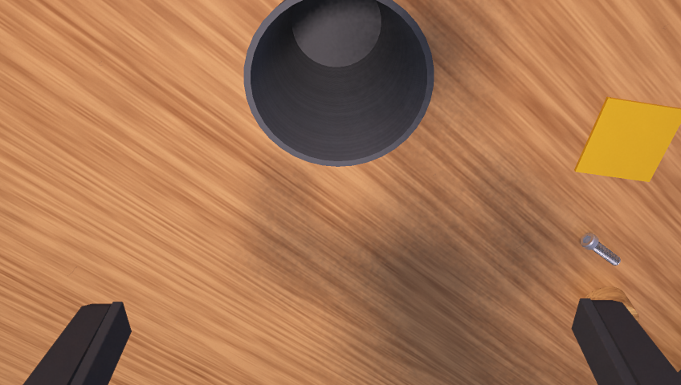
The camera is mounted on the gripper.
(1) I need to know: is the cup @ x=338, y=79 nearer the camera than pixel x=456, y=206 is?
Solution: yes
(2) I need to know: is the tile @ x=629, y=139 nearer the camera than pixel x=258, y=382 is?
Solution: yes
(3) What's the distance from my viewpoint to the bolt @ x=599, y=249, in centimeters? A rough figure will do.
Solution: It's about 41 centimeters away.
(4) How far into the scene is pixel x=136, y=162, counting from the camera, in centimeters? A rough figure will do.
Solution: Roughly 38 centimeters from the viewpoint.
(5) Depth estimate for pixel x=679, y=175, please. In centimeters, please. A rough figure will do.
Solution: Estimated at 39 centimeters.
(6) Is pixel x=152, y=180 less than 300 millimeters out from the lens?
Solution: no
